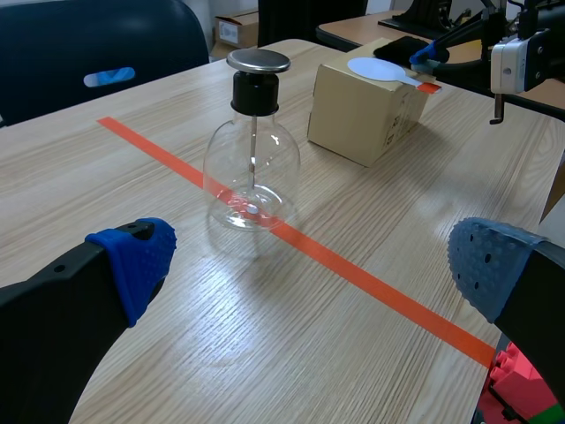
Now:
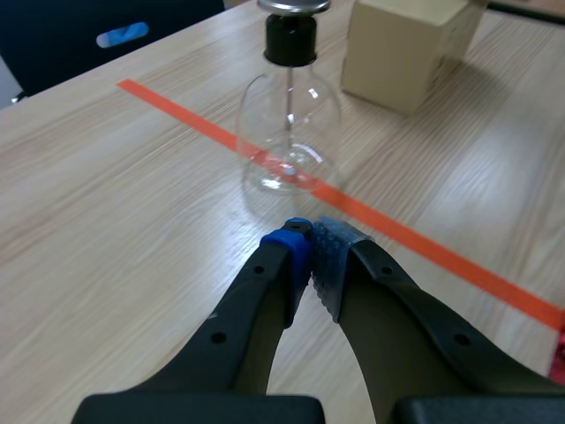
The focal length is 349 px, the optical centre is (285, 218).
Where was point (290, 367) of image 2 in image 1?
[234, 395]
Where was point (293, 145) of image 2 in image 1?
[255, 186]
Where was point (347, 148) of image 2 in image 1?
[308, 192]
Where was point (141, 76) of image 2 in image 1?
[122, 115]
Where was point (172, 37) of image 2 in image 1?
[156, 82]
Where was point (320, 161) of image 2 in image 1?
[281, 202]
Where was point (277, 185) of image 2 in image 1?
[240, 222]
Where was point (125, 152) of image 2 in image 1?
[97, 183]
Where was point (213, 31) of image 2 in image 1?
[194, 80]
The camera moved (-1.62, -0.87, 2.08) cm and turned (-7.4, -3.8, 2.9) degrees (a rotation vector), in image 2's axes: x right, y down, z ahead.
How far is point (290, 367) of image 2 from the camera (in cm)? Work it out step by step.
Same point in image 1: (234, 395)
Lens distortion: small
With the camera's turn undone = (234, 395) rotated by (7.4, 3.8, -2.9) degrees = (267, 342)
Shift in y = 342 - 367 = -25 px
Pixels from centre = 342 - 218 = 124 px
Depth = (focal length * move down - pixels from centre * move ahead) / shift = (349 * (-0.87) - 124 * 2.08) / (-25) = (-303.63 - 257.92) / (-25) = -561.55 / (-25) = 22.5 cm
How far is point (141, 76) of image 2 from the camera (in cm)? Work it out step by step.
Same point in image 1: (122, 115)
Lens distortion: small
With the camera's turn undone = (122, 115) rotated by (7.4, 3.8, -2.9) degrees = (137, 76)
Shift in x = 137 - 141 = -4 px, too small to triangulate
Depth by eye ~ 46.7 cm
